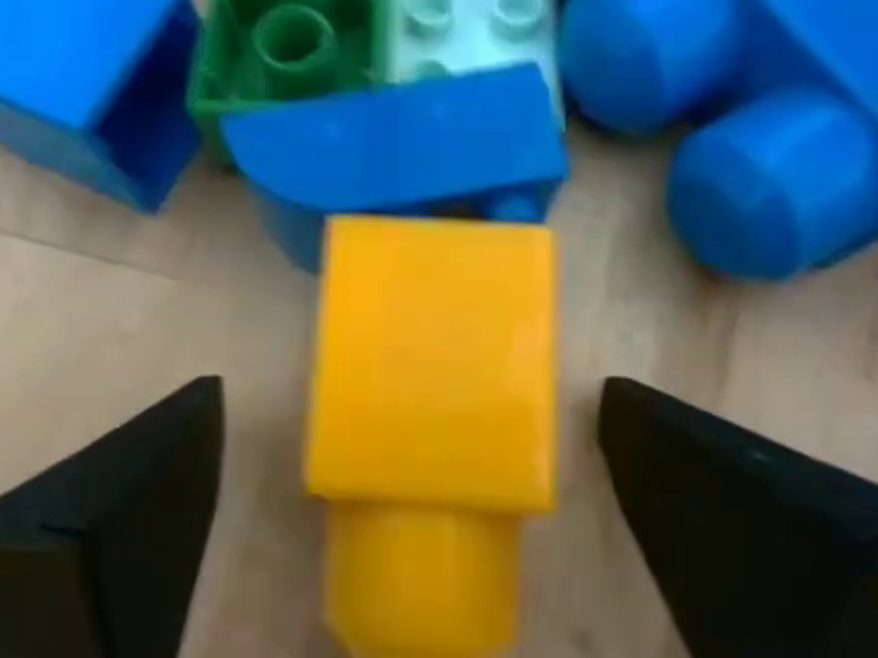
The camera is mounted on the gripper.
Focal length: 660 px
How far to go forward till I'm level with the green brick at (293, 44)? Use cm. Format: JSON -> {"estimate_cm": 3.0}
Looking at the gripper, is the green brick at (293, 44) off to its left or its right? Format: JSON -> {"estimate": "left"}
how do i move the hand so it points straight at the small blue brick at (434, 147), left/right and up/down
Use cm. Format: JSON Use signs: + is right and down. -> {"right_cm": 0.1, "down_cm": -4.2}
